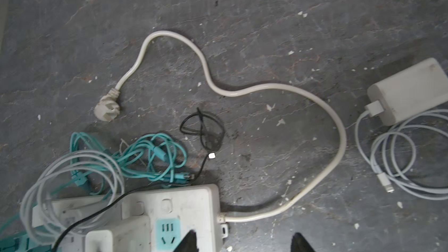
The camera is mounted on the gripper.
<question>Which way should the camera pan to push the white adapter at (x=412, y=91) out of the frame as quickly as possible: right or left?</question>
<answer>Left.</answer>
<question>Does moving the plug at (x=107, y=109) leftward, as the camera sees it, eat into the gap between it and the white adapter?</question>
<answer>No.</answer>
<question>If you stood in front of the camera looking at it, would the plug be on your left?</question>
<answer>No.</answer>
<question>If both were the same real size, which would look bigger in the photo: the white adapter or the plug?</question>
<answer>The white adapter.</answer>
